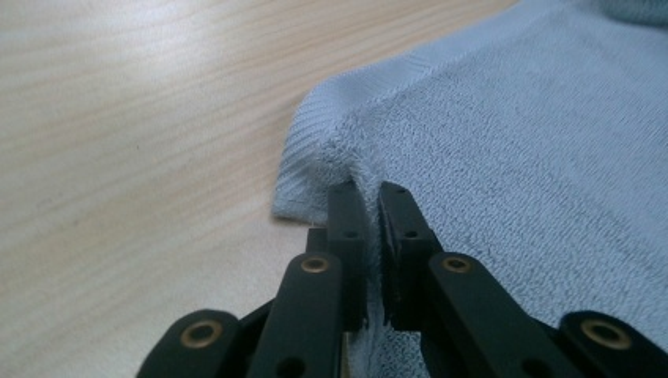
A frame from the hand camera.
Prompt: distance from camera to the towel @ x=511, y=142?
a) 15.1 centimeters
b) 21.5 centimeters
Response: a

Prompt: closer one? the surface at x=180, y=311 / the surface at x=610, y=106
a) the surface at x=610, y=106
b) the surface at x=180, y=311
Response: b

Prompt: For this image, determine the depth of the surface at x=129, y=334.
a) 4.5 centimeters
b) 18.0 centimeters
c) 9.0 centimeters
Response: c

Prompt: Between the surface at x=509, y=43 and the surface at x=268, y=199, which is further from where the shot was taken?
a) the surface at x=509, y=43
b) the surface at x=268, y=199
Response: a

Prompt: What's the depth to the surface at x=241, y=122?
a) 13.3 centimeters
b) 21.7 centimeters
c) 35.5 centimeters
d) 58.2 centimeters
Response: a

